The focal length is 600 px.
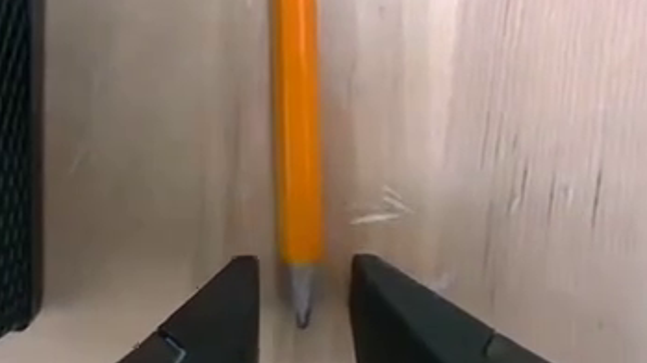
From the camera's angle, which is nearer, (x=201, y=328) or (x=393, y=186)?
(x=201, y=328)

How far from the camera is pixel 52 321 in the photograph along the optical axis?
0.105 m

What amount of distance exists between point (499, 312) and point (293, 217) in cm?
4.2

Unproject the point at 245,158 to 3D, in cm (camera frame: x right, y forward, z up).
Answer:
(-1.4, 10.6, 0.4)

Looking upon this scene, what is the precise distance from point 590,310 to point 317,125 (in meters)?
0.060

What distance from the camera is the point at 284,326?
0.358 feet

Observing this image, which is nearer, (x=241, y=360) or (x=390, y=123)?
(x=241, y=360)

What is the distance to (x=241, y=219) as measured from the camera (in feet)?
0.349

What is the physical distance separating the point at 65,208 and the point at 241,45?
43 mm

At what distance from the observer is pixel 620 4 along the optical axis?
109 millimetres

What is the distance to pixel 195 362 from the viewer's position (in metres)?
0.065

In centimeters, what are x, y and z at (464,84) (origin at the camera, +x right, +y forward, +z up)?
(2.4, 10.8, 1.7)

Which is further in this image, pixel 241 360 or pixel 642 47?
pixel 642 47

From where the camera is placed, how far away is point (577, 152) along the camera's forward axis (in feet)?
0.363

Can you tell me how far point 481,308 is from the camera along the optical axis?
0.112 metres

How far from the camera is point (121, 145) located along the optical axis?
0.104m

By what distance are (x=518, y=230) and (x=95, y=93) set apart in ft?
0.259

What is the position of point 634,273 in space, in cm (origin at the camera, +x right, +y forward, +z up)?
(5.6, 11.3, -1.6)

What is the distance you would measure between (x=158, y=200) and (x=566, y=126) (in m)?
0.073

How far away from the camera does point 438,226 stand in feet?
0.360
